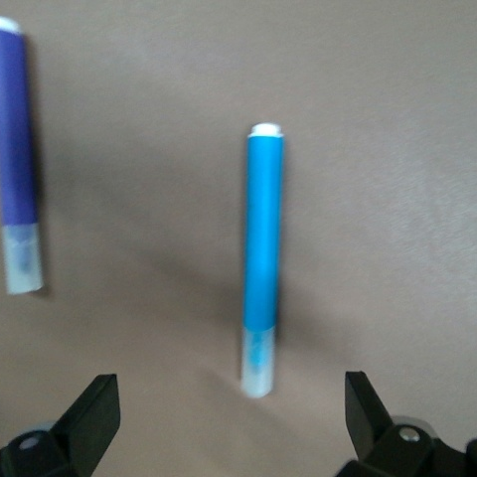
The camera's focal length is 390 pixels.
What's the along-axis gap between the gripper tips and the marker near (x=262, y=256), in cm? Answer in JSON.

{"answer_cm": 2.3}

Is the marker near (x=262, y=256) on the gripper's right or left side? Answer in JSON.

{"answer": "right"}

